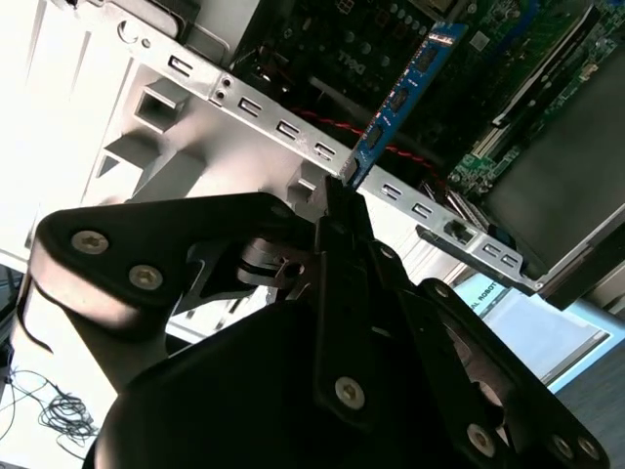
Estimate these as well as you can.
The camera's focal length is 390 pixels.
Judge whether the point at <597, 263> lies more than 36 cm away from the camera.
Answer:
No
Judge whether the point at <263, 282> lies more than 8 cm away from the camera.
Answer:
Yes
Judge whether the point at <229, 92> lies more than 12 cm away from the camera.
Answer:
Yes
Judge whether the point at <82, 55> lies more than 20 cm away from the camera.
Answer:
Yes
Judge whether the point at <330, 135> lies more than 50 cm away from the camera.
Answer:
No
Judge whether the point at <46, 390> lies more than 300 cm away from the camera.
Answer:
No
